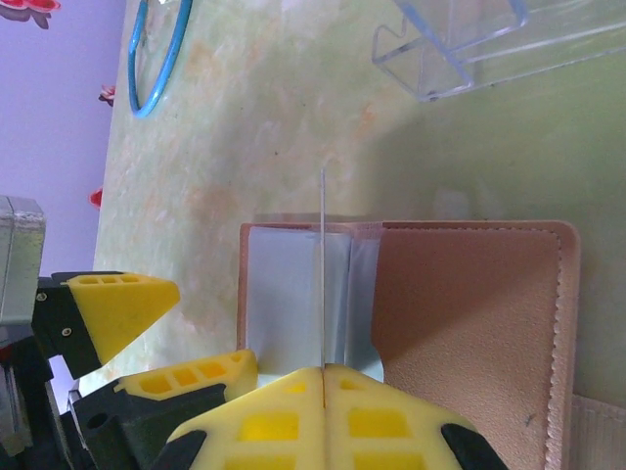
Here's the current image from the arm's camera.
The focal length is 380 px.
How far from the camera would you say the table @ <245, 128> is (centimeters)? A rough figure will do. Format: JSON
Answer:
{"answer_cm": 24}
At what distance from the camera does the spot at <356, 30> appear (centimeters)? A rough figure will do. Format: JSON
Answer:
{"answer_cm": 17}
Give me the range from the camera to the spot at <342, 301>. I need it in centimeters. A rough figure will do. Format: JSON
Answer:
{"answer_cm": 14}
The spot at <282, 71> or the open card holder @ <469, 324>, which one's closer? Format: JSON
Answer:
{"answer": "open card holder @ <469, 324>"}
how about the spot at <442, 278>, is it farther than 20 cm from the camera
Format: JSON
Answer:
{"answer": false}
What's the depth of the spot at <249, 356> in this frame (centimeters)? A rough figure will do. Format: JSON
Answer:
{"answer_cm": 17}
